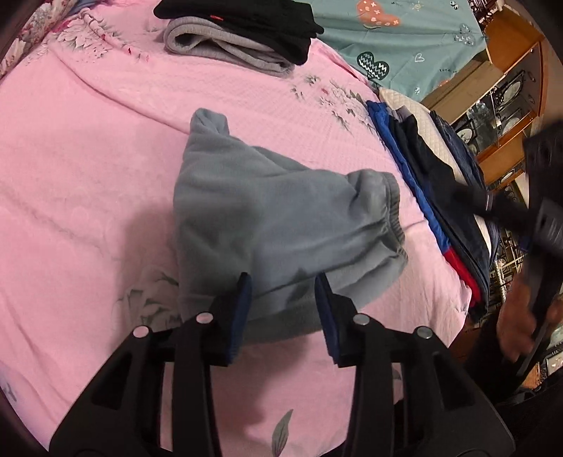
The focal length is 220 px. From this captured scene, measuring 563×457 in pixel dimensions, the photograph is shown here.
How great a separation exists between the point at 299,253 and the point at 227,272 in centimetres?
4.9

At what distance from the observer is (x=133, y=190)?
13.8cm

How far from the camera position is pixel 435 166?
49.2cm

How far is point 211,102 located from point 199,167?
138 millimetres

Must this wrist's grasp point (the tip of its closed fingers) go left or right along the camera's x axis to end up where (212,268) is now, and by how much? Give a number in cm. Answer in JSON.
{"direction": "left", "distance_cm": 3.9}

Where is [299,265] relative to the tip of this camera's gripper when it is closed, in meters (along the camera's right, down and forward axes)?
(0.012, -0.007, 0.010)

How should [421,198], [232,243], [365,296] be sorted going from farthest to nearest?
1. [421,198]
2. [365,296]
3. [232,243]

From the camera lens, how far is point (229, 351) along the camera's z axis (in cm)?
6.2

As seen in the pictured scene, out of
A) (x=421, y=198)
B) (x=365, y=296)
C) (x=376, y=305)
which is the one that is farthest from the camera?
(x=421, y=198)

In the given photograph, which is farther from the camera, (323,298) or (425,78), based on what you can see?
(425,78)

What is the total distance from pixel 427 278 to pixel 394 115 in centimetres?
46.7

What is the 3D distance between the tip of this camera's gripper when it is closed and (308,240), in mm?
34

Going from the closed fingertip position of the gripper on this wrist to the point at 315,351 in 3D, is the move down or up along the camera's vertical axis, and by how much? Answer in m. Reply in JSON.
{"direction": "down", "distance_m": 0.063}

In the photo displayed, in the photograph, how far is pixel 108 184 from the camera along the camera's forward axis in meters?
0.13

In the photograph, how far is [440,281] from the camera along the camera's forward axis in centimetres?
31.2

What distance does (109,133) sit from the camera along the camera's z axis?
0.14m

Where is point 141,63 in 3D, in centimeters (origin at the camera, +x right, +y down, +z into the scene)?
(-19.1, -21.9, 18.6)

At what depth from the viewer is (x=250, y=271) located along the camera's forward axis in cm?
12.6

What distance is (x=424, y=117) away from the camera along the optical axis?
0.55m

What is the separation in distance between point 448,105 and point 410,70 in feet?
1.17

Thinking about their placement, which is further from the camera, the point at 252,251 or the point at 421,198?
the point at 421,198

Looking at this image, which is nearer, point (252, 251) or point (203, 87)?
point (252, 251)

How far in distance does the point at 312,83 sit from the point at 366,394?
0.49 meters

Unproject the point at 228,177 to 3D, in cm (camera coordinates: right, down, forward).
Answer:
(-3.5, -3.1, 13.9)

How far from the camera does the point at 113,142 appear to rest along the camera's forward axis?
5.59 inches

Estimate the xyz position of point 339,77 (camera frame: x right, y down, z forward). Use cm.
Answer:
(16.1, -40.1, 48.4)

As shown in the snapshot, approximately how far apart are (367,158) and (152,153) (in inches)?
13.81
